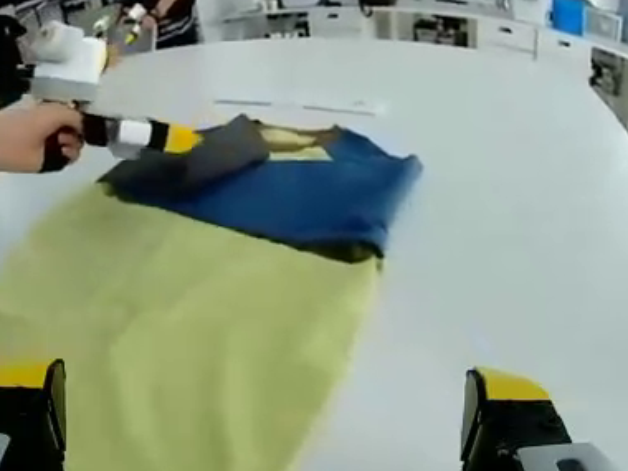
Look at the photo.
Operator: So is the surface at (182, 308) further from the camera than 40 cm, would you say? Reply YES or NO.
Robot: NO
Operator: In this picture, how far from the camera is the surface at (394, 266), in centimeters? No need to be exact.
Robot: about 24 cm
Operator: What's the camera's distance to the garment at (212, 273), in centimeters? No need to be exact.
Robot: about 25 cm
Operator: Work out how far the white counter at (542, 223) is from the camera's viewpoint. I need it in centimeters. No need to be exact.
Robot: about 26 cm
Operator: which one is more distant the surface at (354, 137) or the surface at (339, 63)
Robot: the surface at (339, 63)
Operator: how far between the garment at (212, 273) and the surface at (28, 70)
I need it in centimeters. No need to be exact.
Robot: about 24 cm
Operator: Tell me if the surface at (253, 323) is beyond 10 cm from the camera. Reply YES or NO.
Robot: YES
